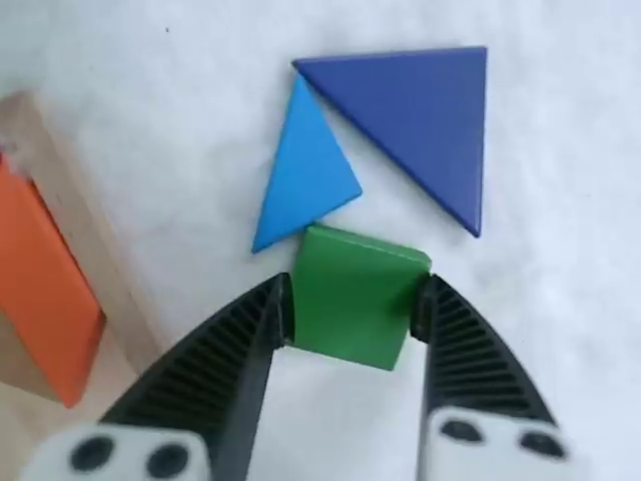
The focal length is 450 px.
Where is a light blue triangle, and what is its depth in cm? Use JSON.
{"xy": [305, 170], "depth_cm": 11.9}
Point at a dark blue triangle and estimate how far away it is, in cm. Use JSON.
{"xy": [421, 114], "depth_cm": 11.3}
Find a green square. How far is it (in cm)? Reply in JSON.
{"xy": [351, 323], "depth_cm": 12.8}
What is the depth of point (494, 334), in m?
0.103
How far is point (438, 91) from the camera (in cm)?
11.2
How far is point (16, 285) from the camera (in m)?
0.128
